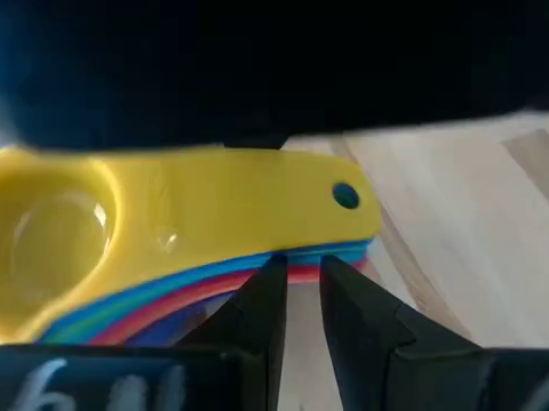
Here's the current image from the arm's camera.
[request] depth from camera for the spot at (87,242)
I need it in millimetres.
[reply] 110 millimetres
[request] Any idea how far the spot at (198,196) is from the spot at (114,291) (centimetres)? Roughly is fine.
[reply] 3 centimetres
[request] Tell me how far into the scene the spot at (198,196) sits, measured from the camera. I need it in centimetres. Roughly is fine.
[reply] 11 centimetres
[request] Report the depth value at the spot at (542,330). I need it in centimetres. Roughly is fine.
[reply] 16 centimetres
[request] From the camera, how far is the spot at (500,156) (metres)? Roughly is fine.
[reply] 0.21 metres
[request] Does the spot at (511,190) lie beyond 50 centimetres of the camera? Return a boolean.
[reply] false
